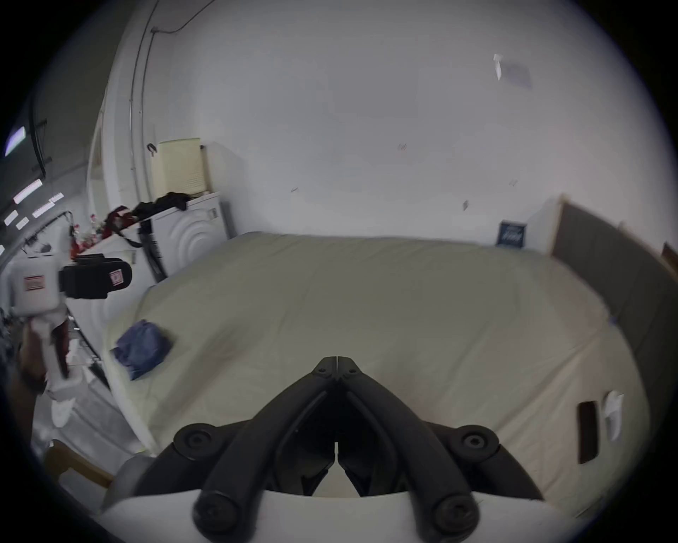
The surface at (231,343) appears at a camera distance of 43.9 centimeters.
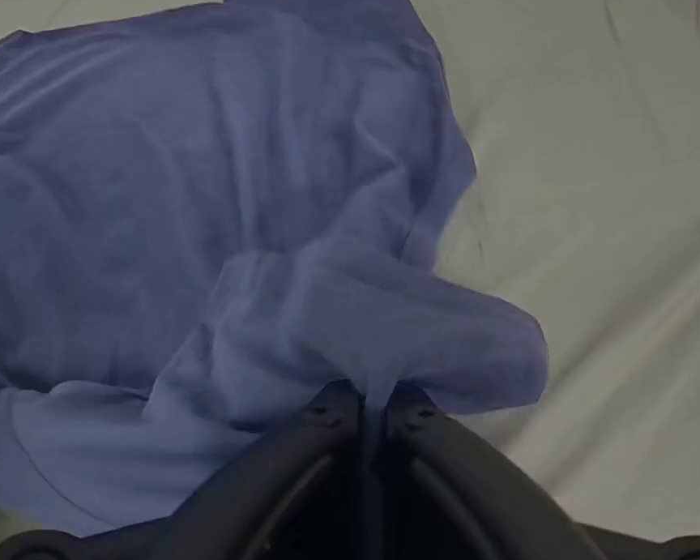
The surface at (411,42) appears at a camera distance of 34.9 centimeters.
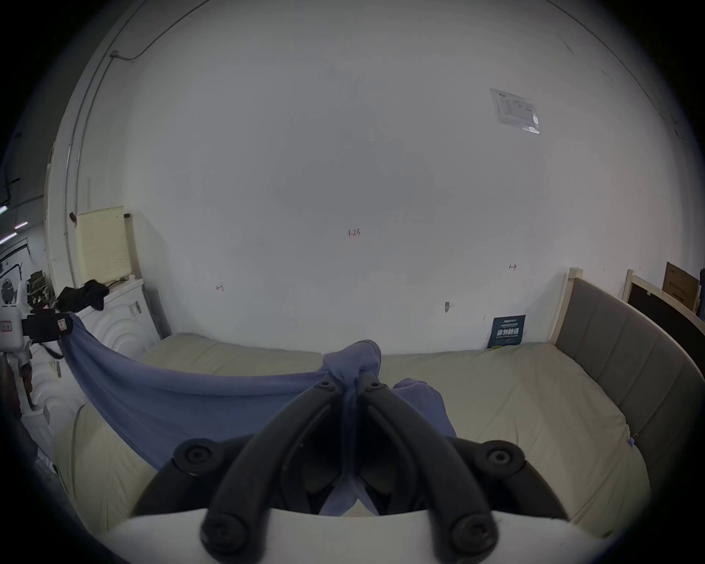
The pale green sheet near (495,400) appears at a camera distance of 46.2 centimeters.
